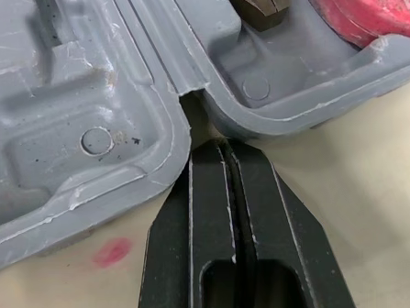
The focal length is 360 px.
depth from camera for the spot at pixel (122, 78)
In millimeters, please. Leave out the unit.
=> 83
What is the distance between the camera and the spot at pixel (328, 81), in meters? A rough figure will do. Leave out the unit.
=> 0.09
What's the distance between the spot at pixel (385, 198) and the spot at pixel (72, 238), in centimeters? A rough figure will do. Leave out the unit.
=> 8
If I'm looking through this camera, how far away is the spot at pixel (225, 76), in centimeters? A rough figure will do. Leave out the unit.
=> 10
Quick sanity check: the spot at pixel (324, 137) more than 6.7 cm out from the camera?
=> yes
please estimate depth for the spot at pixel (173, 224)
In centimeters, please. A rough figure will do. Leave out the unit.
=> 7
